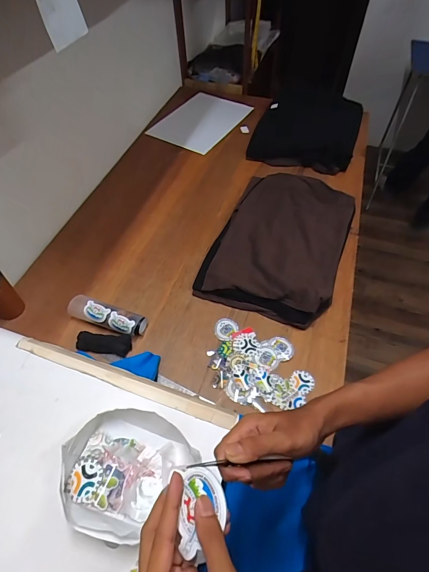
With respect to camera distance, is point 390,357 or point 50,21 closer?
point 50,21

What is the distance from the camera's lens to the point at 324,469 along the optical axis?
482 mm

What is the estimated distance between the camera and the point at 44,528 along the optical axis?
45.8 cm

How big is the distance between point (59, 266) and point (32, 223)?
0.298 metres

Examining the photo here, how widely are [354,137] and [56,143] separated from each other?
47.63 inches

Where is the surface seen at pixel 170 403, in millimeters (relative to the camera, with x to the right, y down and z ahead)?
(-74, 200, 552)

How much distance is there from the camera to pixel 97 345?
0.774 metres

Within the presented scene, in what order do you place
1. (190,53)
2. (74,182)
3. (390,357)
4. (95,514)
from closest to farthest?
(95,514), (74,182), (390,357), (190,53)

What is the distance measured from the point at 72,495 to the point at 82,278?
591mm

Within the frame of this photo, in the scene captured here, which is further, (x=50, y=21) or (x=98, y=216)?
(x=98, y=216)

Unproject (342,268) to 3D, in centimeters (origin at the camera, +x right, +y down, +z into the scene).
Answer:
(36.2, -4.9, 91.9)

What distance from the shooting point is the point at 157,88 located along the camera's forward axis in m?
1.440

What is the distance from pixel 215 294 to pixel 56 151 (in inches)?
28.17

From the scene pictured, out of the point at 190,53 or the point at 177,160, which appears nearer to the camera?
the point at 177,160

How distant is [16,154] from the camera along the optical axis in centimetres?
95.9

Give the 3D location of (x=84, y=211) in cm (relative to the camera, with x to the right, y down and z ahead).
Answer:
(-42.7, -24.6, 106.5)

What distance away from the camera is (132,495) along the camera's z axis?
0.462 metres

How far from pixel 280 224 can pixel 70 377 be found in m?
0.668

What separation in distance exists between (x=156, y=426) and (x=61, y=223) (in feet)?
3.013

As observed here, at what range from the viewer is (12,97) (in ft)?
2.762

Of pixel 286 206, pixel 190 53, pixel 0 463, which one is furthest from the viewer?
pixel 190 53

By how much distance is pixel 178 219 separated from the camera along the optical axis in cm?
101.8

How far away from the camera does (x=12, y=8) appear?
600 millimetres
